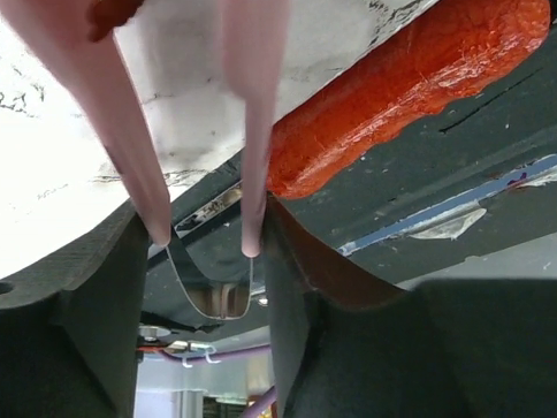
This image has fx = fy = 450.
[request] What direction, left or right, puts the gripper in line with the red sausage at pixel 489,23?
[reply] right
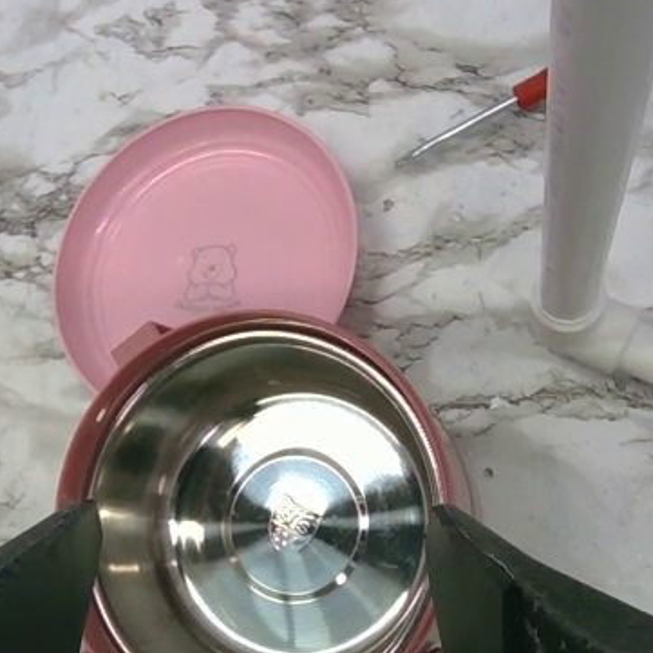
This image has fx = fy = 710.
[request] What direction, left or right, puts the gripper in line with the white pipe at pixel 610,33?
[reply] right
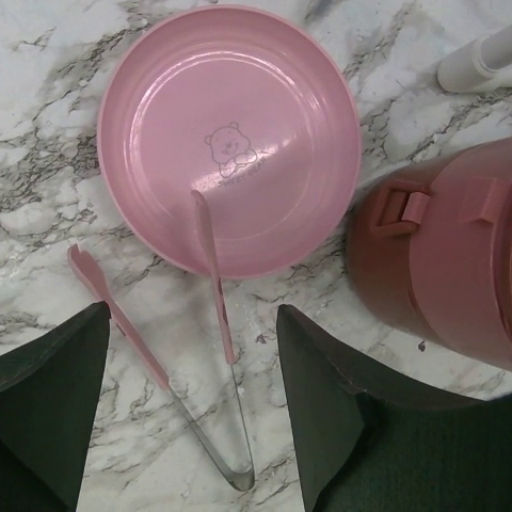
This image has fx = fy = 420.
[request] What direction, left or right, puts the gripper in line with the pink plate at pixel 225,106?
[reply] right
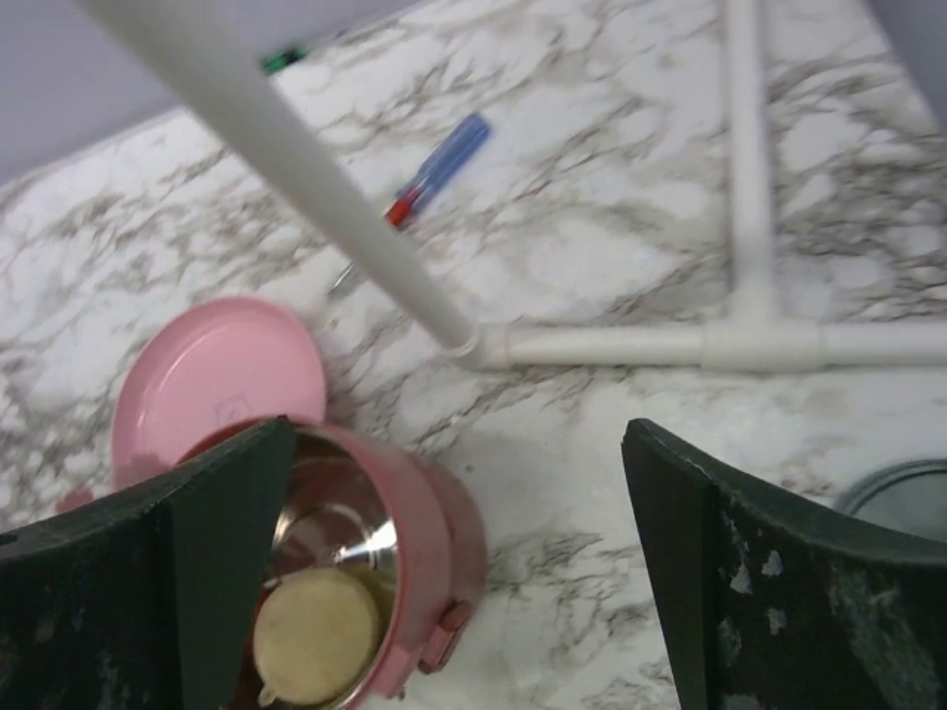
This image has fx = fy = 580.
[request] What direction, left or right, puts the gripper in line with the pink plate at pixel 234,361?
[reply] left
